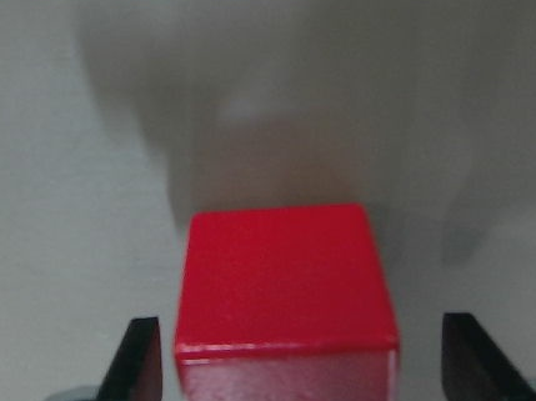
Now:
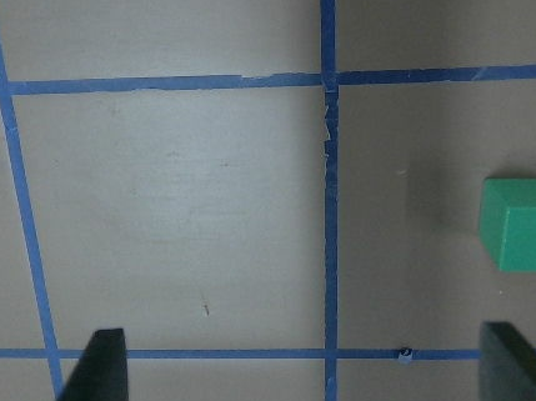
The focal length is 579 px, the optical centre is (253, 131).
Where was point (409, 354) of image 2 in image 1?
out of view
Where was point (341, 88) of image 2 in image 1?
out of view
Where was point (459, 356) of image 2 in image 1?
out of view
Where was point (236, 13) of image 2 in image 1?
out of view
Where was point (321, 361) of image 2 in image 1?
out of view
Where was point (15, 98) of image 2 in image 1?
out of view
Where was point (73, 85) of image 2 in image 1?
out of view
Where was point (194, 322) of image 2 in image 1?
out of view
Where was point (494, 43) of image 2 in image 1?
out of view
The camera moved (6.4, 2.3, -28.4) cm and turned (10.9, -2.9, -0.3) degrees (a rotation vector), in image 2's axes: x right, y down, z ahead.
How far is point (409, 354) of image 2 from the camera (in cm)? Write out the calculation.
In image 1: out of view, so can't triangulate
Estimated depth ≈ 48.2 cm
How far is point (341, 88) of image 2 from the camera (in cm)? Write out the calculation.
In image 1: out of view, so can't triangulate
Estimated depth ≈ 41.5 cm
